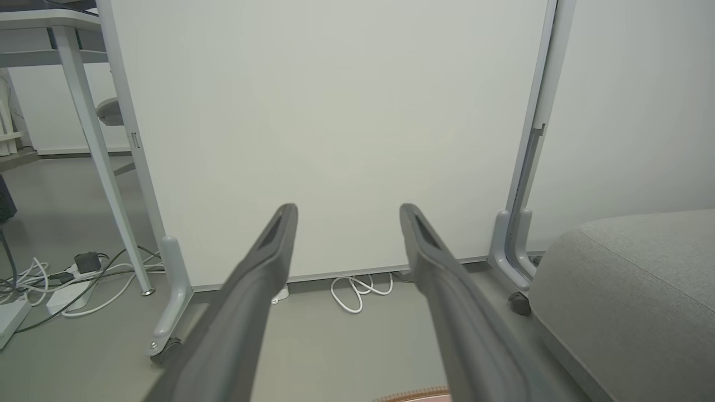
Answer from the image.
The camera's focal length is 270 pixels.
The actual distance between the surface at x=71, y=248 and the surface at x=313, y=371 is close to 1.27 m.
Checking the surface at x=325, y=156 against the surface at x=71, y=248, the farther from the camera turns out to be the surface at x=71, y=248.
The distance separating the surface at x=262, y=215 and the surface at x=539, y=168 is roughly 0.82 m.
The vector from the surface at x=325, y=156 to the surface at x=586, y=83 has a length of 0.74 m.
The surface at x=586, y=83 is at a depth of 0.73 m.
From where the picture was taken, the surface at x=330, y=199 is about 0.74 m away.
